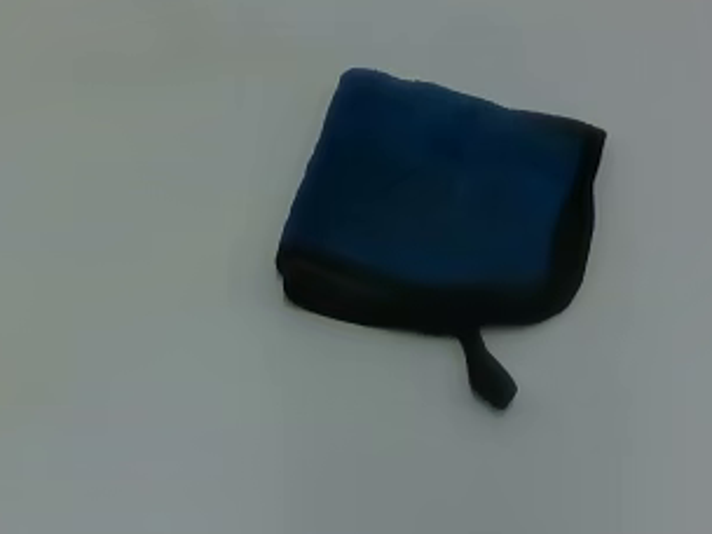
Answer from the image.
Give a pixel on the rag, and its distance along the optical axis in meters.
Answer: (x=446, y=228), 0.57 m
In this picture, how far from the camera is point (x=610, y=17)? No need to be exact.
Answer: 0.67 m
